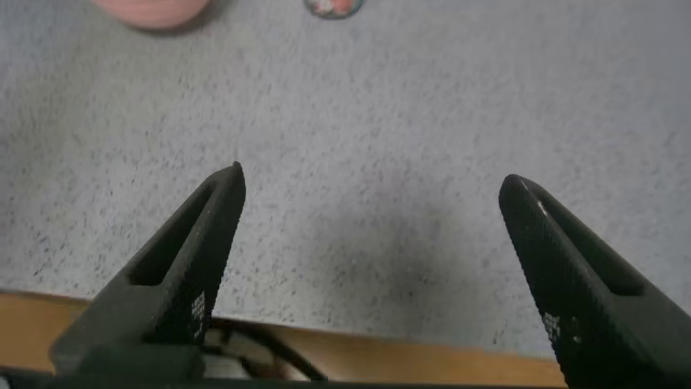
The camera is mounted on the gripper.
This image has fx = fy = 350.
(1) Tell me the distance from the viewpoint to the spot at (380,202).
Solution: 32.0 centimetres
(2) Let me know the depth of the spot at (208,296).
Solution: 9.2 centimetres
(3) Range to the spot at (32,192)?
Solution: 31.1 centimetres
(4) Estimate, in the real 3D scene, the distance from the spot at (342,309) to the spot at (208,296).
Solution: 20.5 centimetres
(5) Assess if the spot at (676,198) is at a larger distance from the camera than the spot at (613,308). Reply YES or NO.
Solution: YES
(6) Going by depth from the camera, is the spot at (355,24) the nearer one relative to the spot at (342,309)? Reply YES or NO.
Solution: NO
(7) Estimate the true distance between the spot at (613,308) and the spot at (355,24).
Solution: 40.4 centimetres
